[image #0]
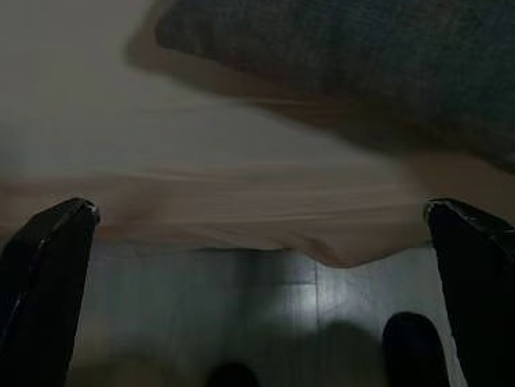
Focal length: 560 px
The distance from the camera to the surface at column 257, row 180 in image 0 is 0.264 m.
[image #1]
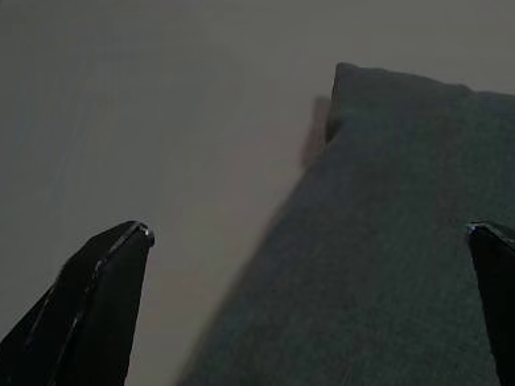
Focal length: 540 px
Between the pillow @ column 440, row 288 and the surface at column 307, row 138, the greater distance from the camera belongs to the surface at column 307, row 138.
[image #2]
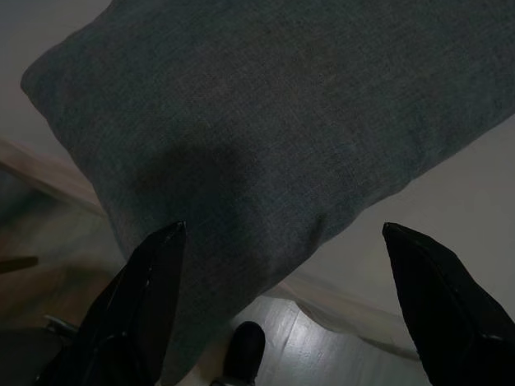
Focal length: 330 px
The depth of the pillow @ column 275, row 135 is 0.161 m.
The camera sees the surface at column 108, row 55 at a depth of 0.205 m.
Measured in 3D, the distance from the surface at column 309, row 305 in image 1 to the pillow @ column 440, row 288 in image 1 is 0.071 m.
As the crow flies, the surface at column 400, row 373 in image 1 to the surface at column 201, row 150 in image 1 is 0.332 m.
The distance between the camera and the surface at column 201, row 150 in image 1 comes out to 0.536 m.
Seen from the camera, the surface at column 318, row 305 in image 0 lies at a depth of 0.877 m.
